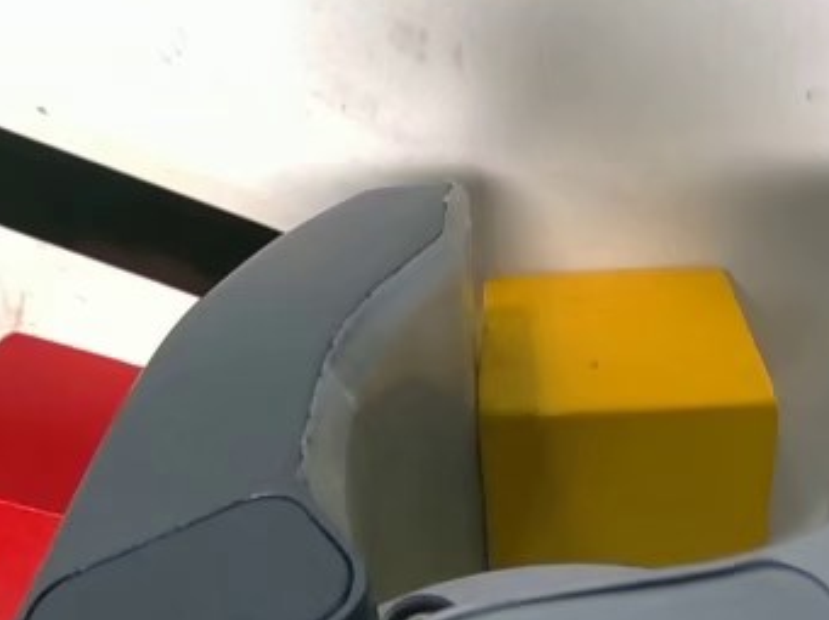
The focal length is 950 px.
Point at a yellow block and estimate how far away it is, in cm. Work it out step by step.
Pixel: (626, 399)
Edge pixels: (480, 418), (776, 418)
Apparent span = 776 − 480 = 296 px
Real span ≈ 3.9 cm
Depth = focal length × real span / apparent span = 950 × 3.9 / 296 = 12.5 cm
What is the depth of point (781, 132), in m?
0.15
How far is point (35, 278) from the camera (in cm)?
16.8
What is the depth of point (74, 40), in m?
0.15
